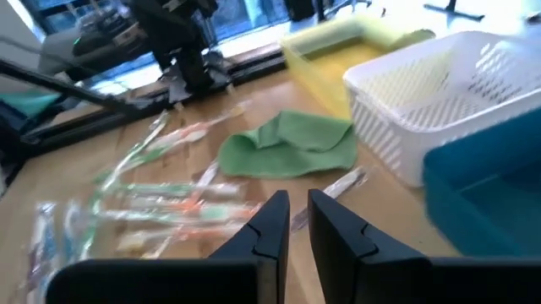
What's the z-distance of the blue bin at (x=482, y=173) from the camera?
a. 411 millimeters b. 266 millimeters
b. 266 millimeters
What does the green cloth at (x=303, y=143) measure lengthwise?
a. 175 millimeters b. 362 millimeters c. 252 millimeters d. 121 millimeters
a. 175 millimeters
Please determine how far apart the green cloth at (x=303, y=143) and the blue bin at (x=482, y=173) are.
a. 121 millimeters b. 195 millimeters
b. 195 millimeters
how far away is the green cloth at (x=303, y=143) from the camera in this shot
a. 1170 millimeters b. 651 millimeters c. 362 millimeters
c. 362 millimeters
